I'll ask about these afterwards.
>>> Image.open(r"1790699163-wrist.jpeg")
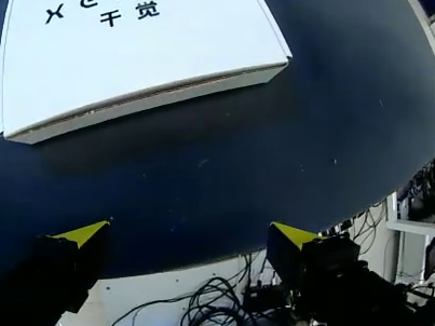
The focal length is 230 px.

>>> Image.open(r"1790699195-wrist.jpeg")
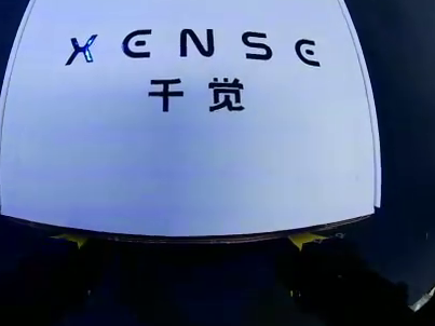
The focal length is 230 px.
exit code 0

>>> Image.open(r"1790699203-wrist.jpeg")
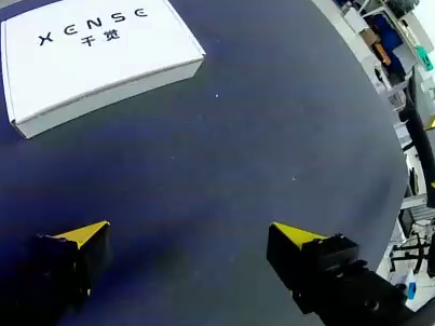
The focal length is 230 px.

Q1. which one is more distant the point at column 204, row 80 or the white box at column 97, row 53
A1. point at column 204, row 80

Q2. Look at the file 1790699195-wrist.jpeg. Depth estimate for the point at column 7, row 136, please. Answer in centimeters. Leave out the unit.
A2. 6.8

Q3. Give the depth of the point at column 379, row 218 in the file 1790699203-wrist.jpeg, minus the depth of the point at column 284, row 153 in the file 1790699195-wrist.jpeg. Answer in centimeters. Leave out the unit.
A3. 27.2

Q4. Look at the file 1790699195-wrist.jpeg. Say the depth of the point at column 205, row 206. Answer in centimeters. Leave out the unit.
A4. 8.0

